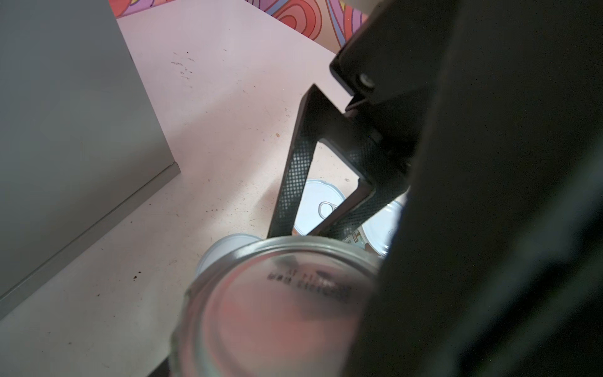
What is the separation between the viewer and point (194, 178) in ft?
0.934

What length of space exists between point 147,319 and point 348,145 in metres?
0.247

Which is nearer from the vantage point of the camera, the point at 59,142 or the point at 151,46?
the point at 59,142

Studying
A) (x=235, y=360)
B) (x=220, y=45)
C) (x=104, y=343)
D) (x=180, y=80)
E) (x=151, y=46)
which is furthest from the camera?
(x=220, y=45)

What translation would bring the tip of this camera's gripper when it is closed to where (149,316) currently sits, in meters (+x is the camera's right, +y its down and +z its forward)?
(-0.151, 0.070, 0.112)

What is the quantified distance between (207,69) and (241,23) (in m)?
0.188

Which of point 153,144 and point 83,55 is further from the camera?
point 153,144

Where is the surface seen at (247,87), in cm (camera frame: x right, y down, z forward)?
(-10.6, -16.9, 39.5)

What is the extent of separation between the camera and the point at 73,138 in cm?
15.6

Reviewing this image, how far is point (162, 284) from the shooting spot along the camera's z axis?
221mm

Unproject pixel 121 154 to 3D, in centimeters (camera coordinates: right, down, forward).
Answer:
(-17.0, -2.6, 19.7)

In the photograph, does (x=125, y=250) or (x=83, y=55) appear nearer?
(x=83, y=55)

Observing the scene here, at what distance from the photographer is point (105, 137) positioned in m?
0.176

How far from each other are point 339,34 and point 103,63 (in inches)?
21.79

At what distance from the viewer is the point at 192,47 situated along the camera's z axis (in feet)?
1.351

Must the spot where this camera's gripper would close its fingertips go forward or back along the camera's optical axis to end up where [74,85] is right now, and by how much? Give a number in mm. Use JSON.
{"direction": "forward", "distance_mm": 46}

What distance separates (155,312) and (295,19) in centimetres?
67.6

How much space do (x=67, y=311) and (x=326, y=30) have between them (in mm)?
678

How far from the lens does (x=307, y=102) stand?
9.0 cm

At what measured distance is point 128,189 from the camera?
0.227 metres

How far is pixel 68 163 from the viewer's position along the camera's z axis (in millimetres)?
163

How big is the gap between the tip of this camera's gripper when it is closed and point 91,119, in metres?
0.198

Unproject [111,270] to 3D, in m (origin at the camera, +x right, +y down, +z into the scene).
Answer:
(-0.197, 0.083, 0.216)

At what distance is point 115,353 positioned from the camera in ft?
0.620

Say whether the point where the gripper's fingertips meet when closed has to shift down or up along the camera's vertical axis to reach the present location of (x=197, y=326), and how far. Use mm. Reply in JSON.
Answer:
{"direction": "up", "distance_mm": 26}

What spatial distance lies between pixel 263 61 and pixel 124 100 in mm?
333

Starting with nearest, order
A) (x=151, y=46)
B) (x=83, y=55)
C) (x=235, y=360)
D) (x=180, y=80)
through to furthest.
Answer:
(x=235, y=360) < (x=83, y=55) < (x=180, y=80) < (x=151, y=46)
